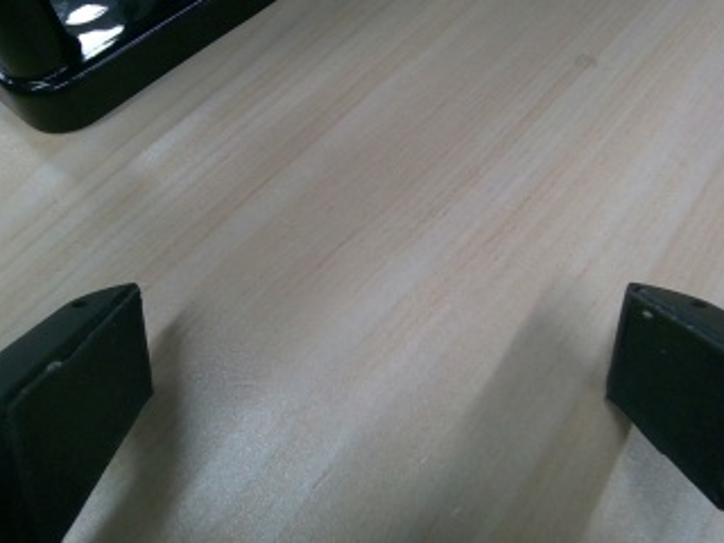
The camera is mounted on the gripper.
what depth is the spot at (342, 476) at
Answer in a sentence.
I'd say 91 millimeters.
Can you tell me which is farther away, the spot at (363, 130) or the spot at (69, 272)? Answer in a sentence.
The spot at (363, 130) is deeper.
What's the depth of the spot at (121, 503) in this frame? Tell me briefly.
86 millimeters or so.
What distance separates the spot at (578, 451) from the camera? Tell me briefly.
Estimated at 96 millimeters.
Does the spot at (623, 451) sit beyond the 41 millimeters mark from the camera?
yep
